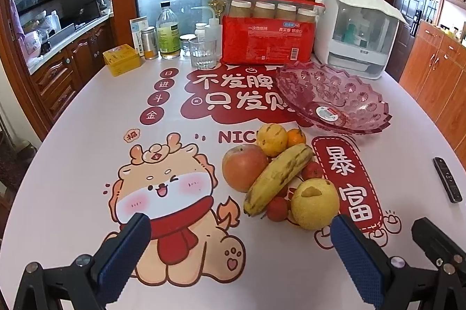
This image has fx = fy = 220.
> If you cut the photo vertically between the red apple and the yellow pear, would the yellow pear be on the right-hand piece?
Yes
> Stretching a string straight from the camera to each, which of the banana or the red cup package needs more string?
The red cup package
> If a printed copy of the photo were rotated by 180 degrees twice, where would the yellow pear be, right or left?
Right
